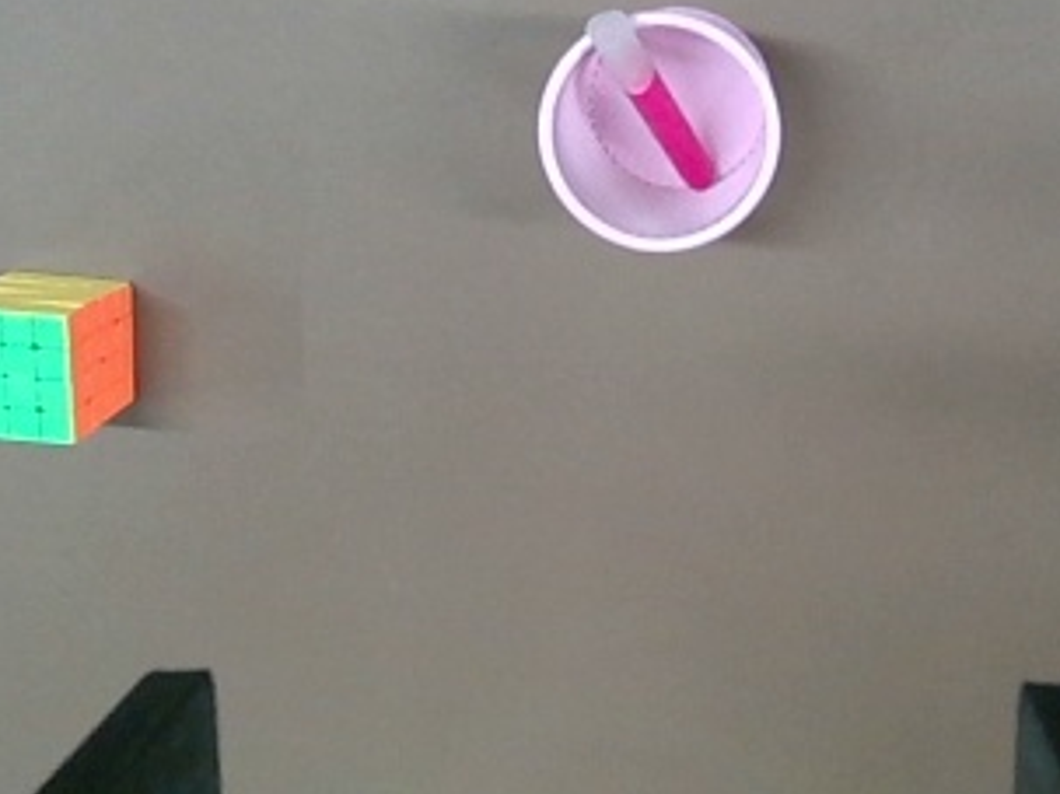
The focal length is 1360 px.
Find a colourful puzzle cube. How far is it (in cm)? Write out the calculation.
Pixel: (36, 344)
Edges: (36, 274), (36, 442)
Size in the image = 442 - 274 = 168 px
Physical size ≈ 7.8 cm
Distance from the camera = focal length * physical size / size in the image = 1360 * 7.8 / 168 = 63.1 cm
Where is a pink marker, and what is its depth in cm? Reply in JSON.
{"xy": [627, 61], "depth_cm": 49.6}
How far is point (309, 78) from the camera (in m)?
0.607
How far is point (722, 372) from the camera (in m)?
0.626
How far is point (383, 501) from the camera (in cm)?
65.2
